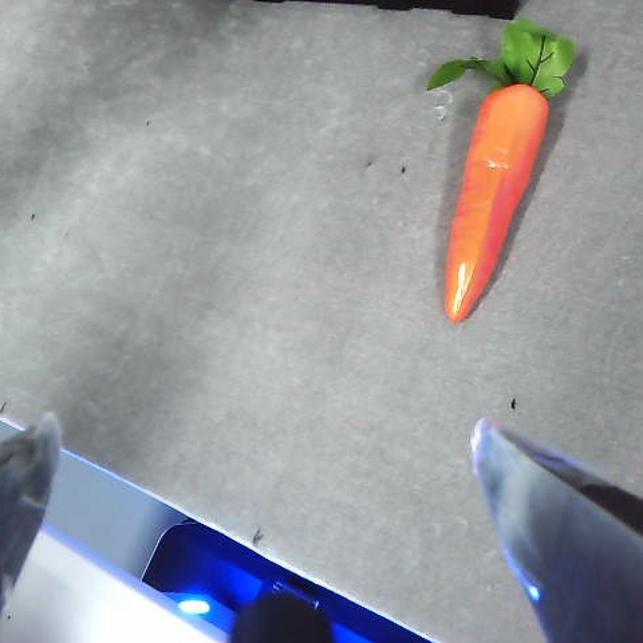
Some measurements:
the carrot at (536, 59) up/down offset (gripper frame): 3.4in up
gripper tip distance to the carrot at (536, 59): 12.8in
